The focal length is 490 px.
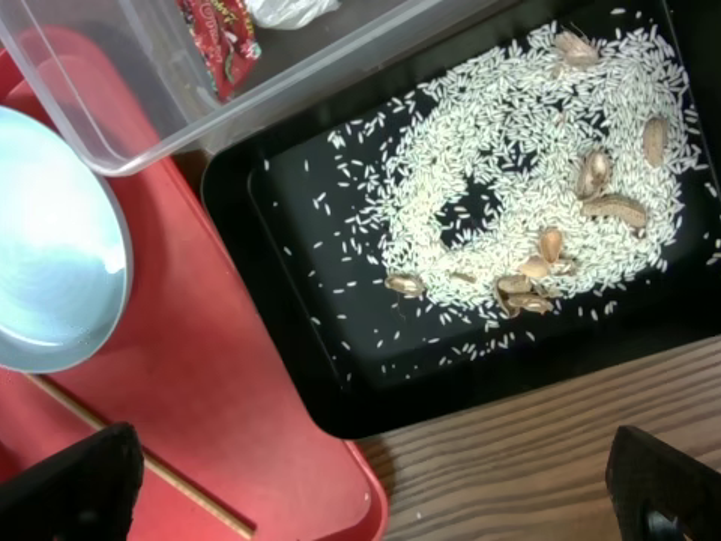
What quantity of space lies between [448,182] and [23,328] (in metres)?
0.327

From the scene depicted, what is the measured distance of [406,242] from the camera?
295mm

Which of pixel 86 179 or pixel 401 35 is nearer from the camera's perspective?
pixel 401 35

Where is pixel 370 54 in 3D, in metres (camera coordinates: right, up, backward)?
(0.004, 0.094, -0.211)

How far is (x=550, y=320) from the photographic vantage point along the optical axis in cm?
29.1

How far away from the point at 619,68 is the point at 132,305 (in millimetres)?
337

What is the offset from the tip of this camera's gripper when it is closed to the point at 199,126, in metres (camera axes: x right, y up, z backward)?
(-0.068, 0.093, -0.104)

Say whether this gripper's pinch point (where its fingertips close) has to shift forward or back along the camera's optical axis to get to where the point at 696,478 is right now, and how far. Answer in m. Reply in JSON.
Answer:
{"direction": "back", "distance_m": 0.025}

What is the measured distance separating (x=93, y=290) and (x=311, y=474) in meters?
0.203

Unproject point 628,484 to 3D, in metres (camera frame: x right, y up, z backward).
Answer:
(0.049, -0.039, -0.086)

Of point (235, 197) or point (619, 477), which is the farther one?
point (235, 197)

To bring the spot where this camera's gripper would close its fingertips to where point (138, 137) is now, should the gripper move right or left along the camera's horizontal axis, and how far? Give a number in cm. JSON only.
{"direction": "left", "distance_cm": 10.9}

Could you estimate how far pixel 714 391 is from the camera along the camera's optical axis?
11.17 inches

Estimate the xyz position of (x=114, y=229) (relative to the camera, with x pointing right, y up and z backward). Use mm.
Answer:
(-163, 28, -327)

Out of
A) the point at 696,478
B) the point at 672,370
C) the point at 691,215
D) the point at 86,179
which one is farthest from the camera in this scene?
the point at 86,179

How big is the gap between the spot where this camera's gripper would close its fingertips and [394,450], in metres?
0.262

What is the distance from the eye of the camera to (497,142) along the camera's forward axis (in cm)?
26.9

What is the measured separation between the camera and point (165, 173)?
0.316 meters

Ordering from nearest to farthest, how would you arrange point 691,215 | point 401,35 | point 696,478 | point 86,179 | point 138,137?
point 696,478 → point 401,35 → point 138,137 → point 691,215 → point 86,179

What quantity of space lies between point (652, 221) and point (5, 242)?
0.424 metres

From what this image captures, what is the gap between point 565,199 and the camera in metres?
0.269

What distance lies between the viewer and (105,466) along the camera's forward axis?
84mm

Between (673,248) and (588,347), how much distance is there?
0.073 m

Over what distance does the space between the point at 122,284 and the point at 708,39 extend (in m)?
0.361

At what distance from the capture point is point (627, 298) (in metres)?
0.278

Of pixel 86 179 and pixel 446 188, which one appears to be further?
pixel 86 179

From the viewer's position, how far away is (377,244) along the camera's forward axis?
0.299 metres
